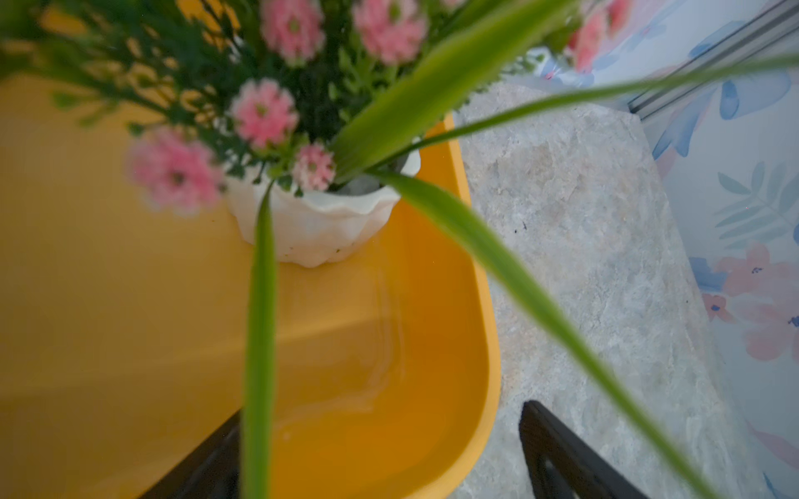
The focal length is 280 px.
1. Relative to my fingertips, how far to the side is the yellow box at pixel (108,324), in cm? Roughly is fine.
Something like 14 centimetres left.
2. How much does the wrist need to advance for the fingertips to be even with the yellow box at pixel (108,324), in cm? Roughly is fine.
4 centimetres more.
